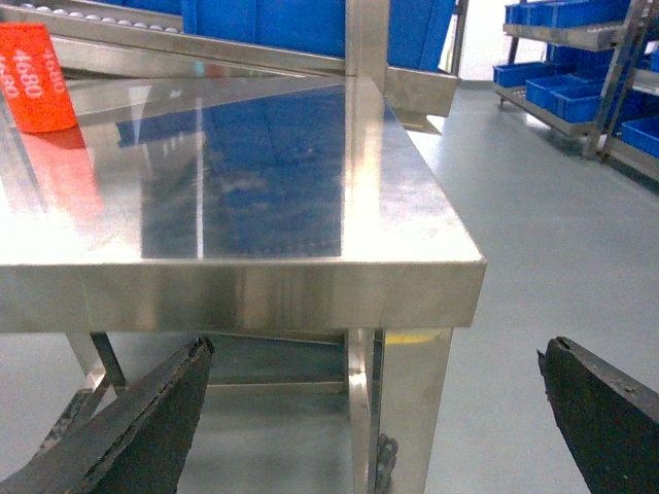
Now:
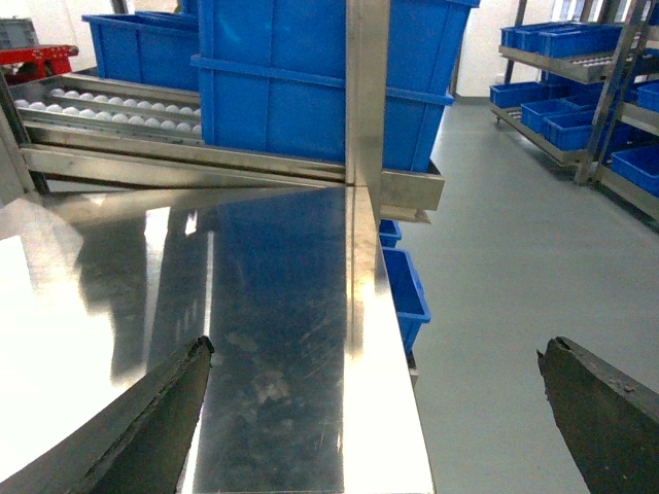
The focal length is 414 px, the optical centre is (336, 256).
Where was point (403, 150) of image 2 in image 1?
[410, 47]
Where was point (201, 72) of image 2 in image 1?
out of view
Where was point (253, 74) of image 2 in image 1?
out of view
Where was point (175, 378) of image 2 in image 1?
on the gripper
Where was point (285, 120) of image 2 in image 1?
[277, 7]
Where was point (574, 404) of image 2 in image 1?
on the gripper
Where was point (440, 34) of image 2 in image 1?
out of view
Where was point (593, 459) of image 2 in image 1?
on the gripper
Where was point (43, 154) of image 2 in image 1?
out of view
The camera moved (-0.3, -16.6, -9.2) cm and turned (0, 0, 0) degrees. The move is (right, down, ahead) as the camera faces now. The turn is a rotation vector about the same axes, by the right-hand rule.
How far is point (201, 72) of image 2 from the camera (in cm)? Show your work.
In image 1: out of view, so can't triangulate
Estimated depth: about 73.9 cm
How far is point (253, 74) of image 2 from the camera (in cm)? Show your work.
In image 1: out of view, so can't triangulate
Estimated depth: about 73.9 cm
